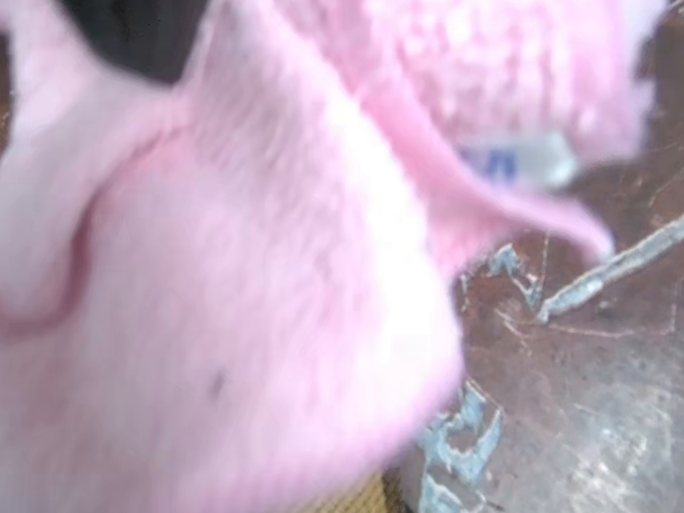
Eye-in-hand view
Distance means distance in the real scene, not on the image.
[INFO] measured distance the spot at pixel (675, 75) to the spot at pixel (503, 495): 11.3 centimeters
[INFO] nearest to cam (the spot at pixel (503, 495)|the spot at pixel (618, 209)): The spot at pixel (503, 495)
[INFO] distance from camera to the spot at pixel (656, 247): 14.0 centimeters
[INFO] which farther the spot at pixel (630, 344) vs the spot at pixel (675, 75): The spot at pixel (675, 75)
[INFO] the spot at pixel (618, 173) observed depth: 14.5 centimeters
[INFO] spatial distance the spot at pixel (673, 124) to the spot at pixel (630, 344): 5.7 centimeters
